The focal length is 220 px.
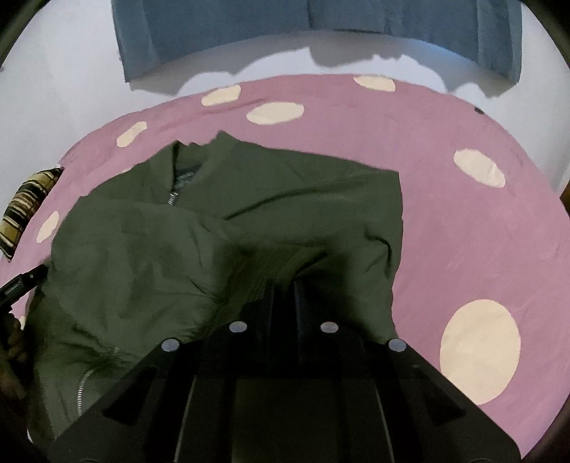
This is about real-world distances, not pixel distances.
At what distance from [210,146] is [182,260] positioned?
181 mm

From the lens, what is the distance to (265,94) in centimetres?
39.0

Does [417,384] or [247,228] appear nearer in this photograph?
[417,384]

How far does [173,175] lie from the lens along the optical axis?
0.862 feet

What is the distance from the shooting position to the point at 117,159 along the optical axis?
1.162 feet

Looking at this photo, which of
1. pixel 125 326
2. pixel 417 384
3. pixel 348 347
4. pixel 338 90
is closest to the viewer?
pixel 417 384

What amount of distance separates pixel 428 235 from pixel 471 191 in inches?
4.41

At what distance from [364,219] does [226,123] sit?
0.306 meters

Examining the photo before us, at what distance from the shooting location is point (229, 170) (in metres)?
0.237

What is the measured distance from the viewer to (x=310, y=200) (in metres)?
0.186

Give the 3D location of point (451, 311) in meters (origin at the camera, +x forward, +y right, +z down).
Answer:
(0.129, 0.132, 0.064)

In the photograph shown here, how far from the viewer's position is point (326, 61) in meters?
0.535

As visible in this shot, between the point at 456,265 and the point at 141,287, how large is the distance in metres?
0.268

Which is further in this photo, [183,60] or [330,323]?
[183,60]

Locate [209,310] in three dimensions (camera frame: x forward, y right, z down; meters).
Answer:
(0.143, -0.054, 0.057)

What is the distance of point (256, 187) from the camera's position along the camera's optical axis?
214mm

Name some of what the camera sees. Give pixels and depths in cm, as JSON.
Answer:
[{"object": "jacket", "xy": [149, 249], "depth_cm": 16.1}]

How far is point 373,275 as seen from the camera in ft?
0.434
